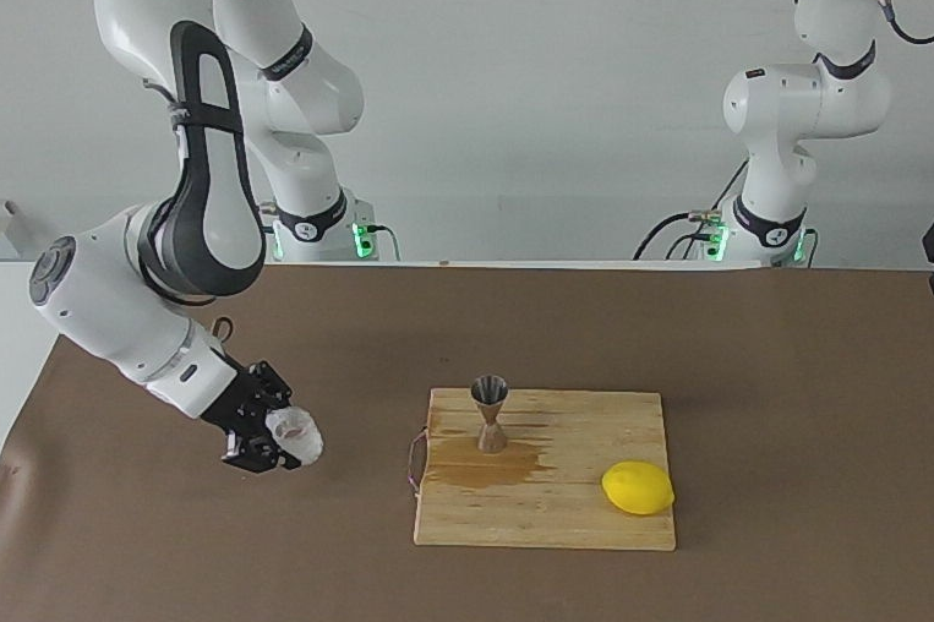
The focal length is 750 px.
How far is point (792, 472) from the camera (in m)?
1.022
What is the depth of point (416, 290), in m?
1.220
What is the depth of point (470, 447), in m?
1.021
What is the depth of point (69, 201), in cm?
188.9
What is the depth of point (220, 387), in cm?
75.3
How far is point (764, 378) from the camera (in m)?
1.118
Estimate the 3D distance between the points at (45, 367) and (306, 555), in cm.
52.5
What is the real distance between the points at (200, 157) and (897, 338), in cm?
100.4
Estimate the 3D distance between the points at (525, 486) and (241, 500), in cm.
37.4
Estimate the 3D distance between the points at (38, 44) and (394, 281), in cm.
101.3
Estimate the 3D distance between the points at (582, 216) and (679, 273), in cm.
76.6
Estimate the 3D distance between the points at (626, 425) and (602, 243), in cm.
109.9
